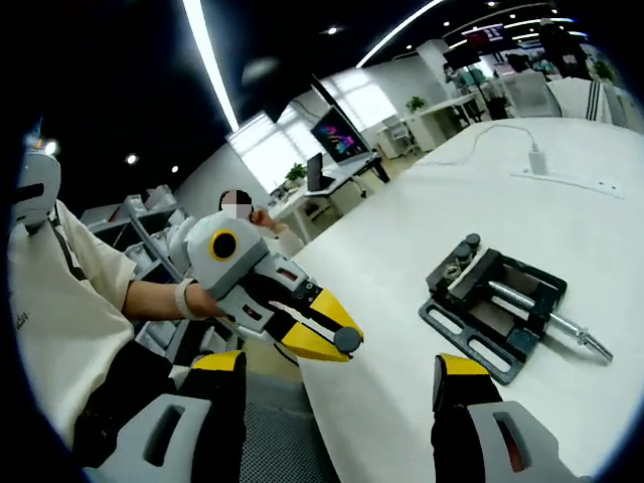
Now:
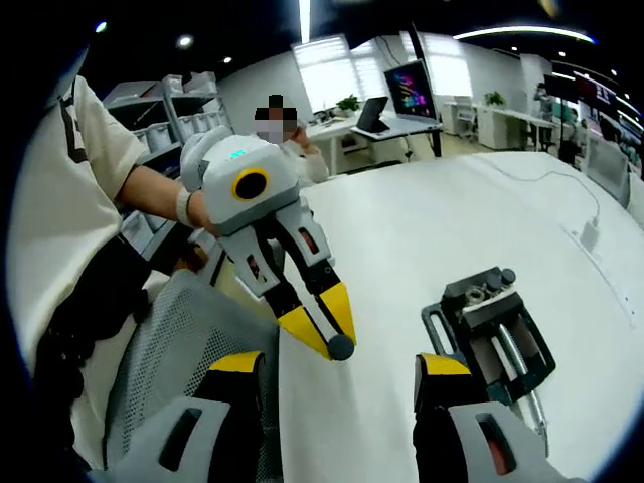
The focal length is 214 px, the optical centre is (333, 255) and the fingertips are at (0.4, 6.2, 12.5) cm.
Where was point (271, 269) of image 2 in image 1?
[264, 307]
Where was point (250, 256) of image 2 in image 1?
[244, 306]
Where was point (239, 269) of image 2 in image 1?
[240, 319]
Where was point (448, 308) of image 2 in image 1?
[439, 297]
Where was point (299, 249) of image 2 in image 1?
[281, 283]
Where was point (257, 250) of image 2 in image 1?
[248, 299]
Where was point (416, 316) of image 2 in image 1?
[416, 318]
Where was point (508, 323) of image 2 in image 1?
[498, 277]
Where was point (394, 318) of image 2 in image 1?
[402, 329]
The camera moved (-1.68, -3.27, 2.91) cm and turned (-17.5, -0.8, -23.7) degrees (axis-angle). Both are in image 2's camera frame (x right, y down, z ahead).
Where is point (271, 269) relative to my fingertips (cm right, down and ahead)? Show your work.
Match in image 1: (264, 307)
Lens distortion: too large to triangulate
Depth by eye ≈ 15.2 cm
Right of the camera = (x - centre x) * depth / focal length = (271 - 333) * 15.2 / 214 = -4.4 cm
Down from the camera = (y - centre y) * depth / focal length = (269 - 255) * 15.2 / 214 = 1.0 cm
Offset = (right, down, depth) - fingertips = (-4.4, 1.0, 15.2) - (0.4, 6.2, 12.5) = (-4.8, -5.2, 2.7) cm
Would closing now pinch that exact spot? no
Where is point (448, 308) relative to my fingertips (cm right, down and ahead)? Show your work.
Match in image 1: (439, 297)
Lens distortion: significant, but it mostly cancels in the depth
Corrected for the turn = (439, 297) rotated by (17.5, 0.8, 23.7) degrees = (426, 271)
Shift in y = 271 - 308 = -37 px
Pixels from centre = 271 - 255 = 16 px
Depth = (focal length * move down - pixels from centre * move ahead) / shift = (214 * (-3.27) - 16 * 2.91) / (-37) = (-699.78 - 46.56) / (-37) = -746.34 / (-37) = 20.2 cm
Right of the camera ≈ 12.4 cm
Down from the camera ≈ 5.7 cm
Offset = (right, down, depth) - fingertips = (12.4, 5.7, 20.2) - (0.4, 6.2, 12.5) = (12.0, -0.5, 7.7) cm
Would closing now pinch that exact spot? no
